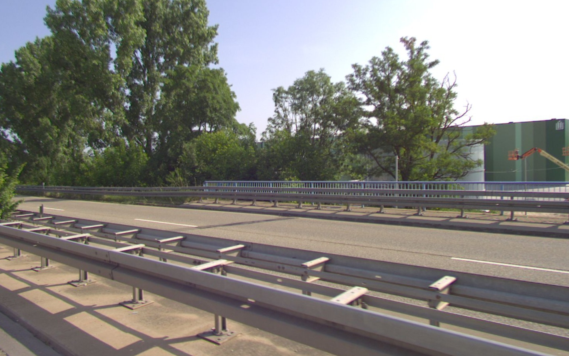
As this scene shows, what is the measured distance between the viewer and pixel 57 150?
60.0 m

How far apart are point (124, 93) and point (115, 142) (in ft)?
17.5

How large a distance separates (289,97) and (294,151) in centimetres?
675

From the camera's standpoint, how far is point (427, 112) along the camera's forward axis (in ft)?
62.9

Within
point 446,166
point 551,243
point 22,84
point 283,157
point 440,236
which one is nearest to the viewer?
point 551,243

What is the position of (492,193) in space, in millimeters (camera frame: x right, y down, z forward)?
(6126, 455, 11996)

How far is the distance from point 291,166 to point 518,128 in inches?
3014

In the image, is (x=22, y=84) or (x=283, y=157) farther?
(x=22, y=84)

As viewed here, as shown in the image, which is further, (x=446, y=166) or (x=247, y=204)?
(x=446, y=166)

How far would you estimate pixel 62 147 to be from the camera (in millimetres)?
61857

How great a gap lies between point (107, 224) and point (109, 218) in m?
2.09

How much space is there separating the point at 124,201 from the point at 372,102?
1730 cm

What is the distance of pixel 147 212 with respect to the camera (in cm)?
1957

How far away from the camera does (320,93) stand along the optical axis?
84.7ft

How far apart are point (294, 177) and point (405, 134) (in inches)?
231

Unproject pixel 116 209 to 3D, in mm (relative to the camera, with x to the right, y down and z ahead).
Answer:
(-9636, 1756, 22041)

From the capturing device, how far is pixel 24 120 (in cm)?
6760

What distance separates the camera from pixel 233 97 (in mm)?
36259

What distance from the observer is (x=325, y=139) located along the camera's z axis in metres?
28.5

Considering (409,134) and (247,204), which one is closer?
(247,204)

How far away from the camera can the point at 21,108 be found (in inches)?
2470

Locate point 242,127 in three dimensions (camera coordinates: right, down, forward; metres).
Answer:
(-3.90, -4.56, 35.84)

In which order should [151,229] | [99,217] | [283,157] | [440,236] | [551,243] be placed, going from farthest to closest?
[283,157]
[99,217]
[151,229]
[440,236]
[551,243]
